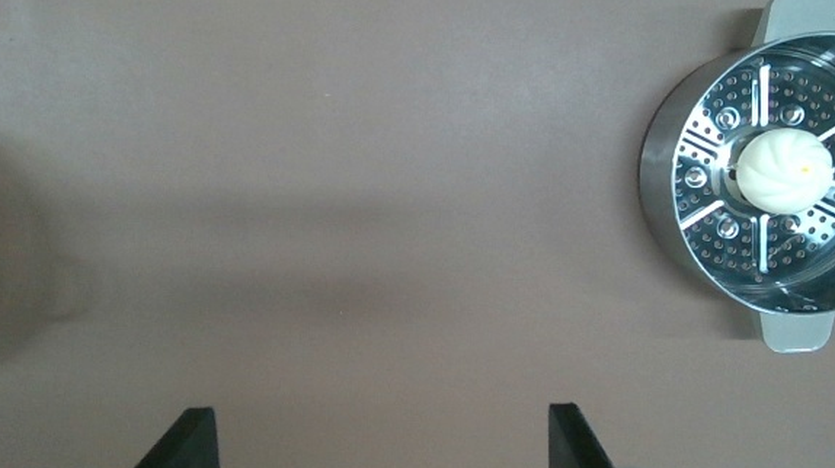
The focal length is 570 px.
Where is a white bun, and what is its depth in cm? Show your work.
Location: (783, 166)
Endpoints: (752, 139), (815, 203)
Size in pixels = √((815 - 752)² + (203 - 139)²) = 90 px
Real size ≈ 7.8 cm
Depth = focal length × real size / size in pixels = 570 × 7.8 / 90 = 49.4 cm
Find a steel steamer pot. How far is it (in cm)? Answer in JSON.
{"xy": [713, 214], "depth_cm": 54.2}
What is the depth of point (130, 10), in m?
0.528
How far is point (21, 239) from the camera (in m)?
0.559
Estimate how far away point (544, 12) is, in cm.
52.0
